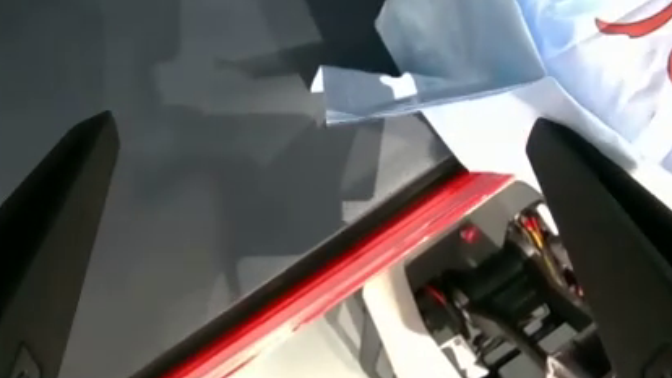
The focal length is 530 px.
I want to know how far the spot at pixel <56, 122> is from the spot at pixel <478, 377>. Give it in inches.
approx. 39.5 inches
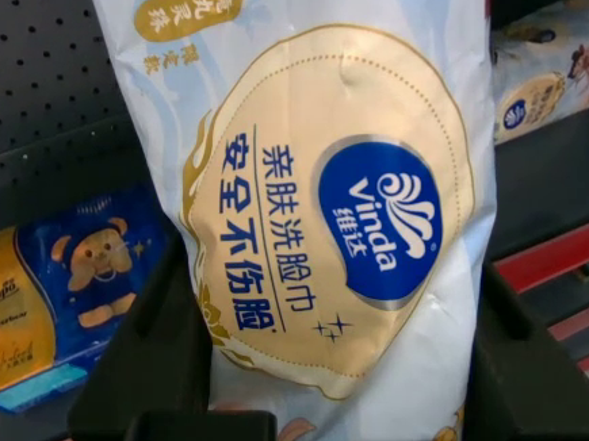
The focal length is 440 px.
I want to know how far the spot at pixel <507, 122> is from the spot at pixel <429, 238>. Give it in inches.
approx. 17.0 inches
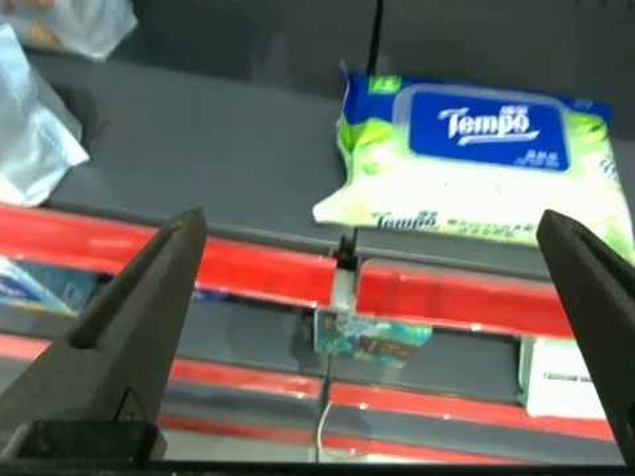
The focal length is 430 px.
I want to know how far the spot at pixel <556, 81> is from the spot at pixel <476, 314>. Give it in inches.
approx. 8.9 inches
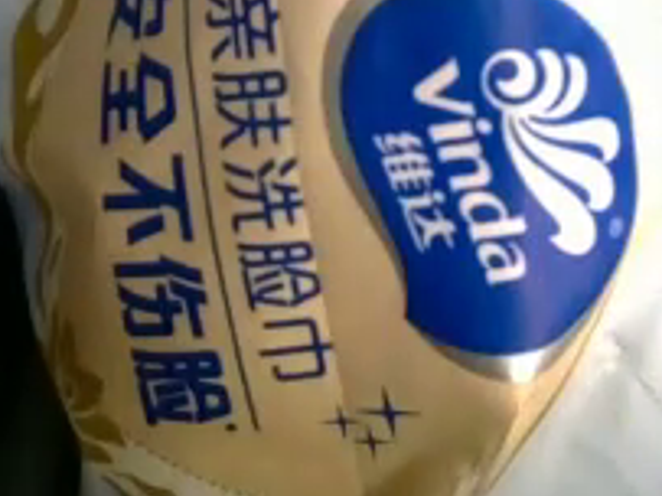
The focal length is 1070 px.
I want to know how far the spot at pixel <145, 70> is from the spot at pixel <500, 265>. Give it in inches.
approx. 1.0 inches
